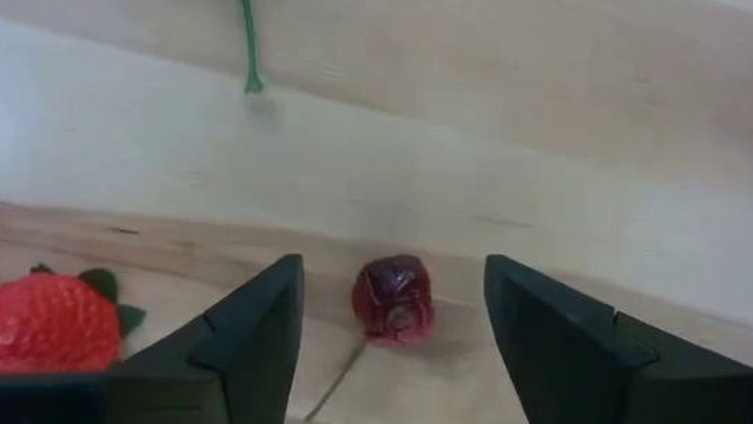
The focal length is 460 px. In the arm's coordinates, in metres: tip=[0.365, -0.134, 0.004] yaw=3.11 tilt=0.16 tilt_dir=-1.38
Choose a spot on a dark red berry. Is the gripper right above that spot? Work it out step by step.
Dark red berry: pixel (393, 297)
Going straight down, the gripper lands at: (407, 263)
Gap right in the picture ≈ -0.004 m
Gap up in the picture ≈ -0.008 m
Picture right, in the arm's axes = (cos(yaw), sin(yaw)) = (cos(3.11), sin(3.11)) = (-1.000, 0.032)
Picture up, in the arm's axes = (-sin(yaw), cos(yaw)) = (-0.032, -1.000)
Move = gap right · picture right + gap up · picture up = -0.004 · (-1.000, 0.032) + (-0.008) · (-0.032, -1.000) = (0.004, 0.008) m
Target = tip + move = (0.365, -0.134) + (0.004, 0.008) = (0.369, -0.126) m
Distance to move = √(0.004² + 0.008²) = 0.009 m
Lined up (within 0.02 m)? 0.009 < 0.02, so yes
